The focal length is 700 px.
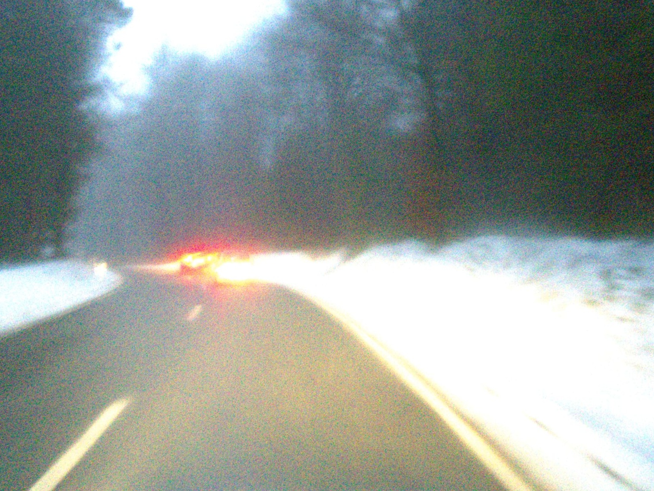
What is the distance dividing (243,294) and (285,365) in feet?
60.5

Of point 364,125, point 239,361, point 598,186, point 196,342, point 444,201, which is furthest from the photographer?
point 364,125

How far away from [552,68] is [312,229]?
31731 mm

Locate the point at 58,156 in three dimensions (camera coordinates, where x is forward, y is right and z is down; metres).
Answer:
(37.28, -14.56, -4.60)

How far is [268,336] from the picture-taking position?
473 inches

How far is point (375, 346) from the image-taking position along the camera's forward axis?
1054 cm

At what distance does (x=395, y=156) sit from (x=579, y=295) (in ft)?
48.1

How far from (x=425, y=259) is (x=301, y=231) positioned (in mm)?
27691

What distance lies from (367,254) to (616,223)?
1846 cm

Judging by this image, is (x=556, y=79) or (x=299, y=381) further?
(x=556, y=79)

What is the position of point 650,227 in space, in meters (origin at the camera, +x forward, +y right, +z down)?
(11.96, 5.48, -0.29)

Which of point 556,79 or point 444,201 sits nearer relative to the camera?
point 556,79

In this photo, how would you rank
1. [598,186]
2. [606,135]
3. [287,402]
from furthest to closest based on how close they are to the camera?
[598,186] > [606,135] > [287,402]

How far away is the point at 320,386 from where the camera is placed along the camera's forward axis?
24.7 feet

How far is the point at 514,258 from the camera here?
14.7m

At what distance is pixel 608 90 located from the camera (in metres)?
13.8

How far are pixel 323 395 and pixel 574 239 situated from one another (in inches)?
338

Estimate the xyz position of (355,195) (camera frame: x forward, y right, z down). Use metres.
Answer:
(35.69, 1.45, -2.42)

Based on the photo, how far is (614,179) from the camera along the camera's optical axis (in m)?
14.8

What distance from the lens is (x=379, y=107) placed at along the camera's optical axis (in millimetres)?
25315

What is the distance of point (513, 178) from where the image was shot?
20.5 meters

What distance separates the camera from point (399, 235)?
29.5 m

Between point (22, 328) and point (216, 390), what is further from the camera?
point (22, 328)
